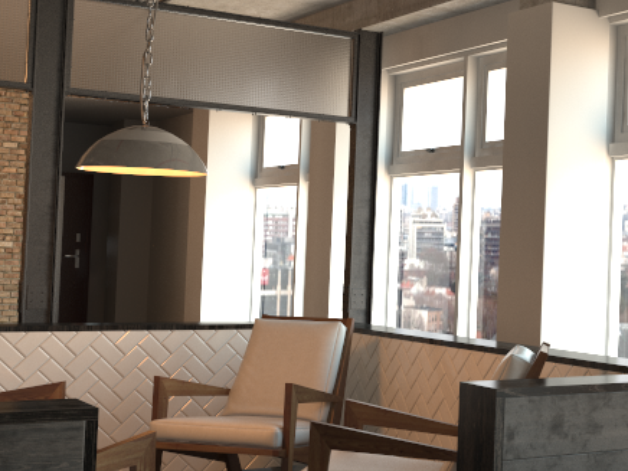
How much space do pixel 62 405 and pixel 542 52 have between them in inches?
155

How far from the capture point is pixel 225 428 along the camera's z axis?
229 inches

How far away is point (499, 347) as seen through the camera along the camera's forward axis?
5.57 metres

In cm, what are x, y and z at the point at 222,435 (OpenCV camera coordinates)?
(-38, 92, 581)

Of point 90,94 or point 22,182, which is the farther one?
point 22,182

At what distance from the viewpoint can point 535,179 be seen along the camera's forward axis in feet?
21.6

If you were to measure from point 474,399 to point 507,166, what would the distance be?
311 cm

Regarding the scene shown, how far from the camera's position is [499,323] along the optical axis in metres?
6.88

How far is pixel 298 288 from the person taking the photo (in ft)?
35.1

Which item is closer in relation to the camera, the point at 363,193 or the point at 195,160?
the point at 195,160

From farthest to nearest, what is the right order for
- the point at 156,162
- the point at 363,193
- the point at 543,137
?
the point at 363,193 > the point at 543,137 > the point at 156,162

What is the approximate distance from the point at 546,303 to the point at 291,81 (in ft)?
8.26

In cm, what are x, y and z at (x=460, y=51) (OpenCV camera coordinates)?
(97, -124, 810)

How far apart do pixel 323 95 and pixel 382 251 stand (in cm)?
156

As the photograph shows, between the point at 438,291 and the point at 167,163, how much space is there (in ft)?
12.6

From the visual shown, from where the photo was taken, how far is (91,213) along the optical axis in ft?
49.3

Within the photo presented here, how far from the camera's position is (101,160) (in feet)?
16.7

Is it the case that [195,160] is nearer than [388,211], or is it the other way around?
[195,160]

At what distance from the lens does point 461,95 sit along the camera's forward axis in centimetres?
843

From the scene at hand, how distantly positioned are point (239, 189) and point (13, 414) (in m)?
8.51

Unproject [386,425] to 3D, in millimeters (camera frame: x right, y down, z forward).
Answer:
(309, 787, 5067)

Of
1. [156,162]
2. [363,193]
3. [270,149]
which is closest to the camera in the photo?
[156,162]

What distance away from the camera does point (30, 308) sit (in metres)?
7.49
